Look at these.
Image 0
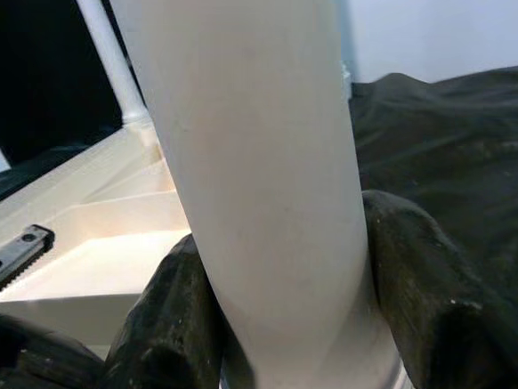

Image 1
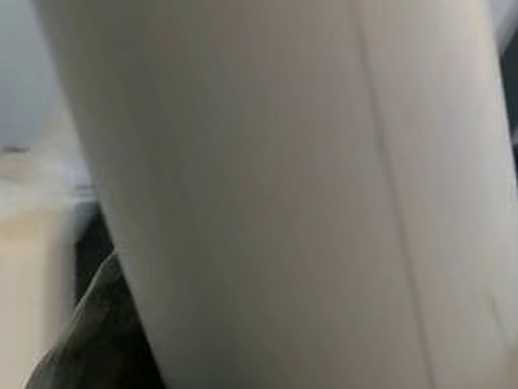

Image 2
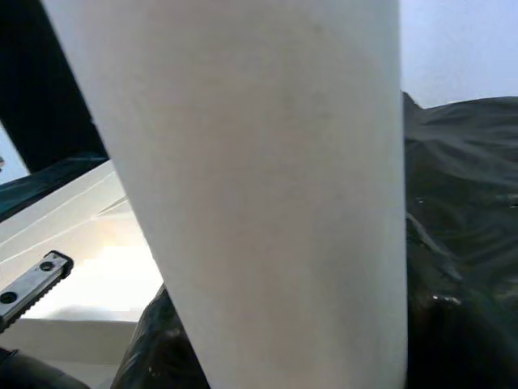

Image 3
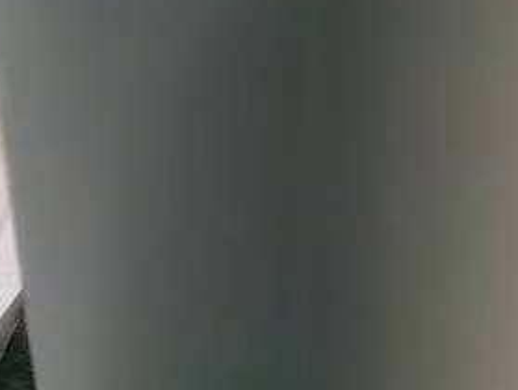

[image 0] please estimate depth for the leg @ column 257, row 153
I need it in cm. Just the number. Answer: 5.7
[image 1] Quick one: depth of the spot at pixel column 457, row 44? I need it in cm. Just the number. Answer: 5.4
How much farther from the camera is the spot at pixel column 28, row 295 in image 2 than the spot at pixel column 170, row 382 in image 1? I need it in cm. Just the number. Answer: 8.0
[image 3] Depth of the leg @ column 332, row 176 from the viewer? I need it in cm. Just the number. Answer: 5.3
